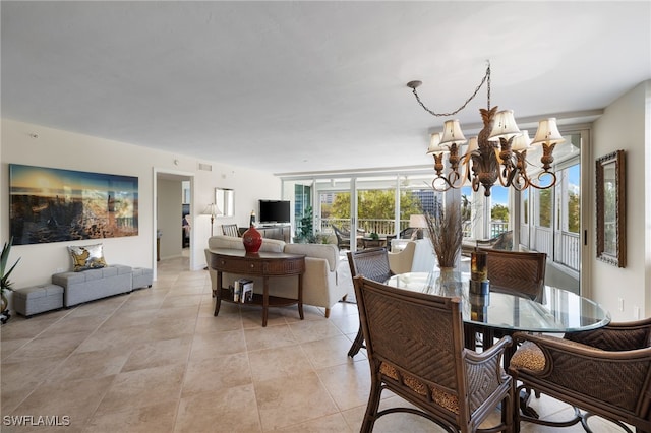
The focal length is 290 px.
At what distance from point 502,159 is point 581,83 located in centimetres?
140

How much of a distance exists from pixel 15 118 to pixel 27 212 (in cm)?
115

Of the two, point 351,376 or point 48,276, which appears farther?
point 48,276

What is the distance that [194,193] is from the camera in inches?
248

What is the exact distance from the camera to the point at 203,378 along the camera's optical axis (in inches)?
90.4

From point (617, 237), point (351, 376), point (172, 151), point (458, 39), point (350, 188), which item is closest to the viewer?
point (458, 39)

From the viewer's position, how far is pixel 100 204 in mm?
4508

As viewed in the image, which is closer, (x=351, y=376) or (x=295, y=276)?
(x=351, y=376)

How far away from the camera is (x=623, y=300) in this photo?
2.84 m

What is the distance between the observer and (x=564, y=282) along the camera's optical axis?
12.9 feet

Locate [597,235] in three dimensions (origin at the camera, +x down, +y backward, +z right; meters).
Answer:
(0.21, -3.27, 3.02)

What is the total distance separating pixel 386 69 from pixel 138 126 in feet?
11.0

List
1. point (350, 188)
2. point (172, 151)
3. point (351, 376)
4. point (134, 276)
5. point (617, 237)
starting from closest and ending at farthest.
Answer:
1. point (351, 376)
2. point (617, 237)
3. point (134, 276)
4. point (172, 151)
5. point (350, 188)

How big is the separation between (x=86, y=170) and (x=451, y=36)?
503cm

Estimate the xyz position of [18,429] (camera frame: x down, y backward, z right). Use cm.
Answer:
(128, -176, -184)

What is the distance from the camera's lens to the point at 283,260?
10.9 ft

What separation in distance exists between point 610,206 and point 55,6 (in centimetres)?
475

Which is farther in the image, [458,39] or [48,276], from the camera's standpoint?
[48,276]

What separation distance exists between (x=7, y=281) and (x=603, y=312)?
19.1 feet

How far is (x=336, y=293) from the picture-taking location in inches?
150

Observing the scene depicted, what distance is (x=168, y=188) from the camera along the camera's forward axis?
7949mm

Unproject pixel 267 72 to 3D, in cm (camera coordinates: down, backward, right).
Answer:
(-117, -238, -47)

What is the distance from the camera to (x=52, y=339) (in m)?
2.92
